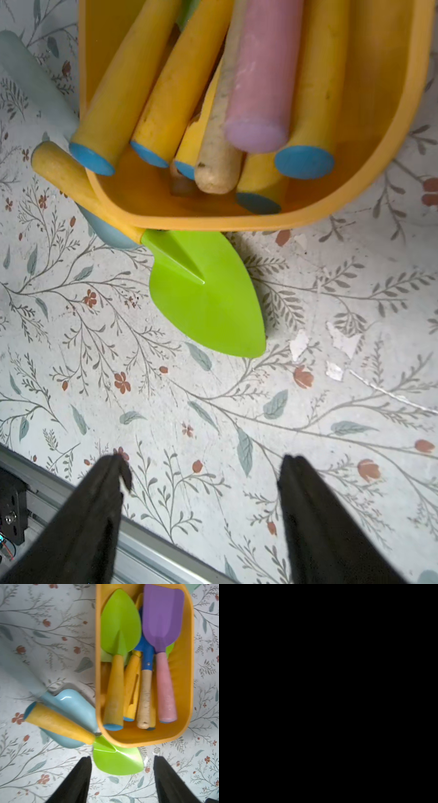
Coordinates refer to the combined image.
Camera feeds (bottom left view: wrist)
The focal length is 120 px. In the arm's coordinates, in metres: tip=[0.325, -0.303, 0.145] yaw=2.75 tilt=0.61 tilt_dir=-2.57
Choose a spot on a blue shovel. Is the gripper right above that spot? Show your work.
Blue shovel: at (69, 705)
Where the gripper would land: (93, 726)
Error right in the image ≈ -0.039 m
Error up in the image ≈ 0.035 m
Image right, in the arm's axes = (cos(yaw), sin(yaw)) = (cos(2.75), sin(2.75)) = (-0.924, 0.382)
Image up, in the arm's axes = (-sin(yaw), cos(yaw)) = (-0.382, -0.924)
Move = error right * image right + error up * image up = -0.039 * (-0.924, 0.382) + 0.035 * (-0.382, -0.924) = (0.023, -0.047) m
Goal = tip + move = (0.325, -0.303) + (0.023, -0.047) = (0.348, -0.350) m
Length of the move = sqrt(0.023^2 + (-0.047)^2) = 0.052 m
Lined up (within 0.02 m)? 0.052 >= 0.02, so no
